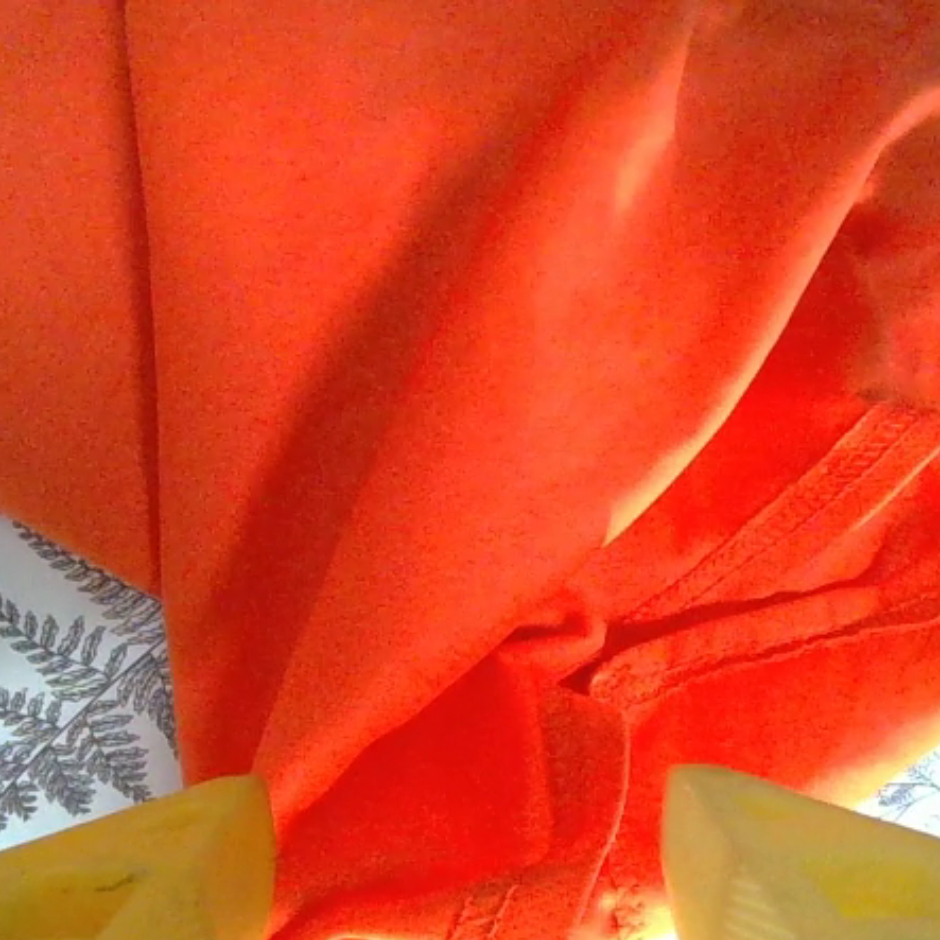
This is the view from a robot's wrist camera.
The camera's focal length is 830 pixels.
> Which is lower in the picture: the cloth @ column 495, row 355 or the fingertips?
the fingertips
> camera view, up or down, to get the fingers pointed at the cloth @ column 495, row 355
up
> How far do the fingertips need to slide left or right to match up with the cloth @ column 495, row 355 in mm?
7 to the right
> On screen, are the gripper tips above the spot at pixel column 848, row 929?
yes
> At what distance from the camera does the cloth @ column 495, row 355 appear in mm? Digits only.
180
